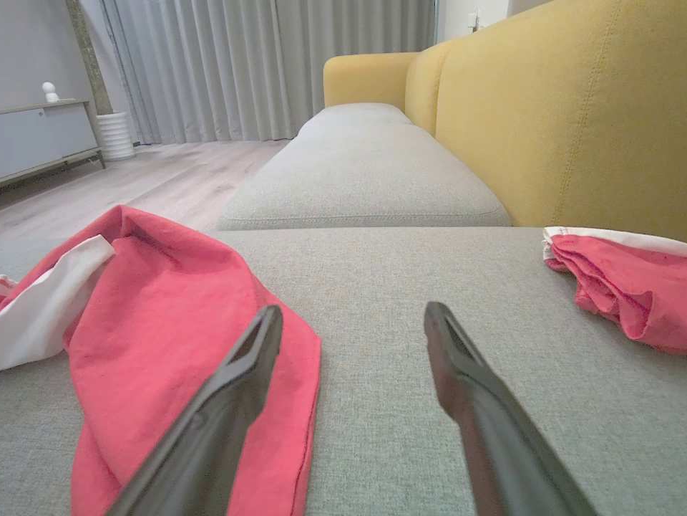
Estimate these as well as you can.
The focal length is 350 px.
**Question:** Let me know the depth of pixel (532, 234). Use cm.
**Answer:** 42.8 centimetres

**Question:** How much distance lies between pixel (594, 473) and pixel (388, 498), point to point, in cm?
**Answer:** 10.4 centimetres

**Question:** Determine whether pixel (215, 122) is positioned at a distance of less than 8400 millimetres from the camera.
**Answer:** yes

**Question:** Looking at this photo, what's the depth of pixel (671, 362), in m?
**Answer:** 0.222 metres

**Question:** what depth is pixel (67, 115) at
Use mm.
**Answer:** 2473 millimetres

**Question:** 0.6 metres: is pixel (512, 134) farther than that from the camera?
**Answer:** yes

